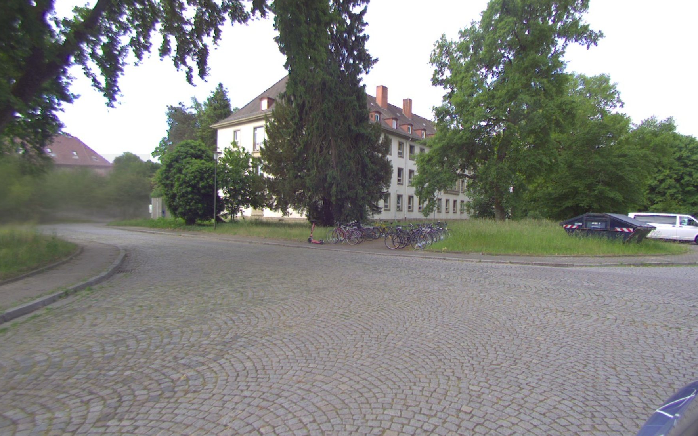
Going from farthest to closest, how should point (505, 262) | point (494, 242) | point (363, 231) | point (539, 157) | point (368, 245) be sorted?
point (539, 157) → point (363, 231) → point (368, 245) → point (494, 242) → point (505, 262)

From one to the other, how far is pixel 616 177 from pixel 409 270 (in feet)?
142

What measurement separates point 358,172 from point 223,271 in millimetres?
16803

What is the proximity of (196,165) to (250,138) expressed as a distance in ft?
56.3

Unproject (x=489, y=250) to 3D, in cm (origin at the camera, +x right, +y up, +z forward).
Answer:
(570, -126, 1591)

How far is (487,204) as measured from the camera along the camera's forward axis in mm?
45568

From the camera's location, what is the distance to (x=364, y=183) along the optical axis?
2635 centimetres

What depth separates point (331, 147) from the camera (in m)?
27.1

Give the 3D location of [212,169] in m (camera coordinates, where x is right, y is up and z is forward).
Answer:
(-10.40, 3.58, 30.05)

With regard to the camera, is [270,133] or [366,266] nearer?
[366,266]

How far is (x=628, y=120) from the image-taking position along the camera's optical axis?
158 ft

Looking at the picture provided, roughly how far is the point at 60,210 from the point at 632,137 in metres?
72.4

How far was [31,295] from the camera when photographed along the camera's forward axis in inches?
273

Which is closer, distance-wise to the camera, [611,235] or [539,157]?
[611,235]

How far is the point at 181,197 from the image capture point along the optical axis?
29218 mm

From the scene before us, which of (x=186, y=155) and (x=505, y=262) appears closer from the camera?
(x=505, y=262)

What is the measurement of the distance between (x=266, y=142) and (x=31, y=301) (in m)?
25.6

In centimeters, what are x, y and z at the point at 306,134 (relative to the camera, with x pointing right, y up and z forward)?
(-282, 531, 2584)

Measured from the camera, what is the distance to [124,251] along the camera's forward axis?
48.3 ft

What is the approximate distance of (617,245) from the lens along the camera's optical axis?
16.5 m

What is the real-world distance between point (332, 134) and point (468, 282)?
18245 mm

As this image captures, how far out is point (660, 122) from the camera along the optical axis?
49945 mm

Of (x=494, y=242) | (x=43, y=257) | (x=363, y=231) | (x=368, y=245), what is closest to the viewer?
(x=43, y=257)
